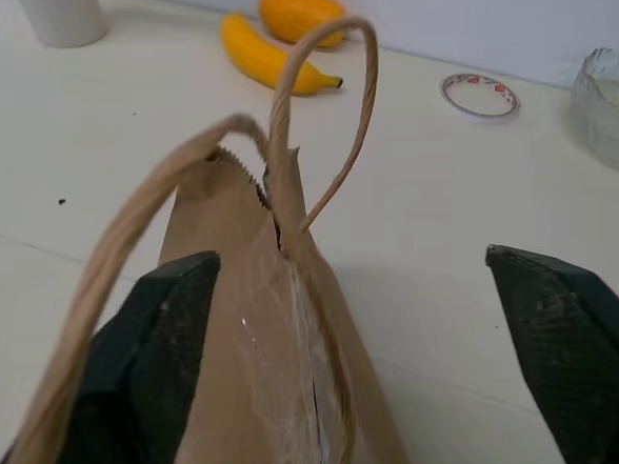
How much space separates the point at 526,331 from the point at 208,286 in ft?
0.227

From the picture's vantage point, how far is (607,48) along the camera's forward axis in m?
0.479

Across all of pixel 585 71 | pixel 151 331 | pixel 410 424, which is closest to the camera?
pixel 151 331

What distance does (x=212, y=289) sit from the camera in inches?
3.94

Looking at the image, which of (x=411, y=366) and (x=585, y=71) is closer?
(x=411, y=366)

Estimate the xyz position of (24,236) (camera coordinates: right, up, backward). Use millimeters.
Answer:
(-209, -3, -303)

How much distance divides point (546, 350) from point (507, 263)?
23mm

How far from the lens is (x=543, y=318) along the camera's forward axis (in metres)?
0.079

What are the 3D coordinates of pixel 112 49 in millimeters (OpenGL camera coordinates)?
(-235, 217, -489)

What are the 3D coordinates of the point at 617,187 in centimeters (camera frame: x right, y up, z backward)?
(30.0, 4.3, -39.9)

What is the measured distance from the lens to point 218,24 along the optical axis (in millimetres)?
551

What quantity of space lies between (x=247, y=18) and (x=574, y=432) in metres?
0.614

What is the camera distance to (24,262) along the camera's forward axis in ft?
0.946

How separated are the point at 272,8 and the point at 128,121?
0.243m

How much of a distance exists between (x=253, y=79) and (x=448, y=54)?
269mm

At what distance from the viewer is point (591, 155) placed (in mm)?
430

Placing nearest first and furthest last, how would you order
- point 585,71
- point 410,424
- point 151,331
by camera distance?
1. point 151,331
2. point 410,424
3. point 585,71

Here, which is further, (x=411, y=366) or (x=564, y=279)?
(x=411, y=366)

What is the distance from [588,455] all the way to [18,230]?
35.5cm

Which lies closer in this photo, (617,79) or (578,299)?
(578,299)

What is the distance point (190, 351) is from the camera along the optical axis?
8.2cm

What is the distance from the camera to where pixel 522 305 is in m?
0.086

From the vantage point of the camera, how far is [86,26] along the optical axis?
482 mm
